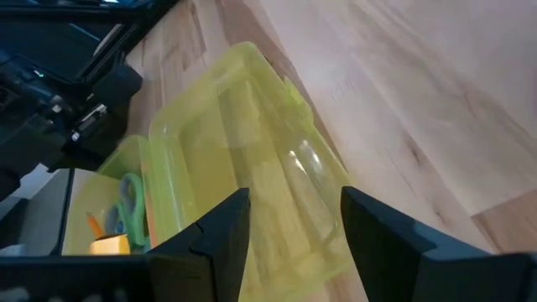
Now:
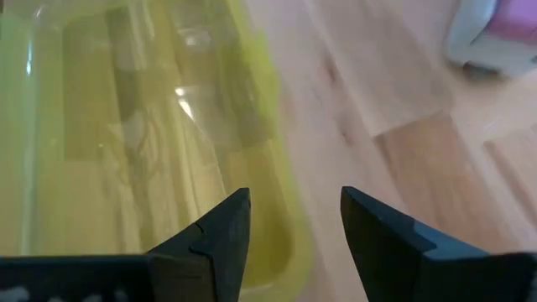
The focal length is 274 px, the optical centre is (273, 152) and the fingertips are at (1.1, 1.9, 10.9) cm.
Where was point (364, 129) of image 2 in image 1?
[459, 206]
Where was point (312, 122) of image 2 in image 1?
[403, 203]
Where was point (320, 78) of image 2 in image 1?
[404, 160]
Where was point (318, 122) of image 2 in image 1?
[409, 203]
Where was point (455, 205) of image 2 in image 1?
out of view
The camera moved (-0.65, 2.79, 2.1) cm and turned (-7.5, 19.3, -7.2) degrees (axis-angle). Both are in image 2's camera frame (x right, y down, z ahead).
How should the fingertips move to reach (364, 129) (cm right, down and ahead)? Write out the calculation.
Same point in image 1: (459, 206)
Lens distortion: small
Without the rotation = (459, 206) rotated by (7.5, -19.3, 7.2) degrees = (339, 178)
Disparity in y = 178 − 129 = 49 px
Pixels from centre = 178 − 152 = 26 px
Depth = (focal length × move down − pixels from centre × move ahead) / disparity = (274 × 2.79 − 26 × 2.1) / 49 = (764.46 − 54.6) / 49 = 709.86 / 49 = 14.5 cm
Right of the camera = (x − centre x) × depth / focal length = (364 − 273) × 14.5 / 274 = 4.8 cm
Down from the camera = (y − centre y) × depth / focal length = (129 − 152) × 14.5 / 274 = -1.2 cm
Offset = (right, down, depth) − fingertips = (4.8, -1.2, 14.5) − (1.1, 1.9, 10.9) = (3.7, -3.1, 3.6) cm
Is that point where the fingertips would close? no
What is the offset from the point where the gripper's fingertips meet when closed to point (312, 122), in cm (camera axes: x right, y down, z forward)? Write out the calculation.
Same point in image 1: (403, 203)
Lens distortion: small
Without the rotation = (403, 203) rotated by (7.5, -19.3, 7.2) degrees = (297, 172)
Disparity in y = 172 − 122 = 50 px
Pixels from centre = 172 − 152 = 20 px
Depth = (focal length × move down − pixels from centre × move ahead) / disparity = (274 × 2.79 − 20 × 2.1) / 50 = (764.46 − 42) / 50 = 722.46 / 50 = 14.4 cm
Right of the camera = (x − centre x) × depth / focal length = (312 − 273) × 14.4 / 274 = 2.0 cm
Down from the camera = (y − centre y) × depth / focal length = (122 − 152) × 14.4 / 274 = -1.6 cm
Offset = (right, down, depth) − fingertips = (2.0, -1.6, 14.4) − (1.1, 1.9, 10.9) = (0.9, -3.5, 3.5) cm
Is that point where the fingertips would close? no
